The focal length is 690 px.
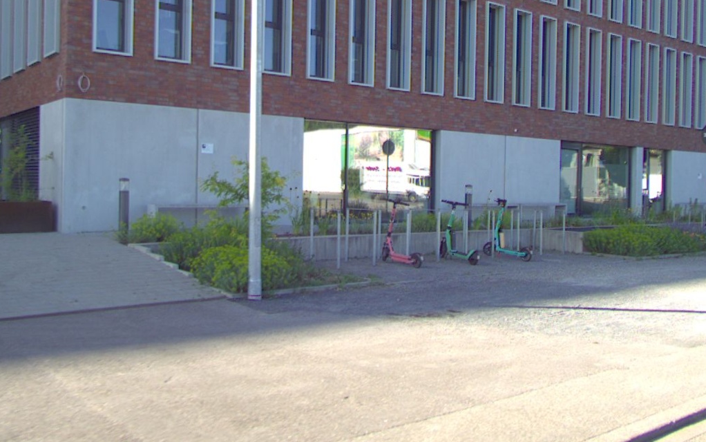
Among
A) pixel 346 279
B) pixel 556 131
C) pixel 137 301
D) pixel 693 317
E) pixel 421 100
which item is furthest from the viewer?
pixel 556 131

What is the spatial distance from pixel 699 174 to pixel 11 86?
26624mm

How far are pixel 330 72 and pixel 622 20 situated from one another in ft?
45.1

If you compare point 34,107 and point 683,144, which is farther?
point 683,144

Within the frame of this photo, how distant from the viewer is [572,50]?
79.7 ft

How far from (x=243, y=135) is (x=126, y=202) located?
320 centimetres

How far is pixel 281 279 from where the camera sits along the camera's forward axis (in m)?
9.11

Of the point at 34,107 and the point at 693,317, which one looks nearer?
the point at 693,317

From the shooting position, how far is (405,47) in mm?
19026

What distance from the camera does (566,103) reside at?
23.7m

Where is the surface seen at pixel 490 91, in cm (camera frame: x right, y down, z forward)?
(428, -391, 2191)

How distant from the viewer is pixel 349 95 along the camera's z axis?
57.9ft

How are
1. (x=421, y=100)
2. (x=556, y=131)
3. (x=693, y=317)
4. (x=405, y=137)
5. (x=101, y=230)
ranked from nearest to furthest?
(x=693, y=317) → (x=101, y=230) → (x=421, y=100) → (x=405, y=137) → (x=556, y=131)

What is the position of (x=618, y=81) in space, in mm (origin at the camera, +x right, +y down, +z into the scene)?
(9646, -4936, 26007)

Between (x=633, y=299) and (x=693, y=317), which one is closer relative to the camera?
(x=693, y=317)

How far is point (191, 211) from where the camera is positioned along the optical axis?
586 inches

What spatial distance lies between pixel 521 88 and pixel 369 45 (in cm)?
676

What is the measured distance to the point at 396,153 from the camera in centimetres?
2167

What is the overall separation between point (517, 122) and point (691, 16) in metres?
12.4

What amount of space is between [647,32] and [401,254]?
61.6 feet

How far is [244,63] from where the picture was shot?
15.5 meters

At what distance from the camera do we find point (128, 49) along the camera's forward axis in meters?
13.9

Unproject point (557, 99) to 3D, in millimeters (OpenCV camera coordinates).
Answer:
(6692, -3884, 23296)
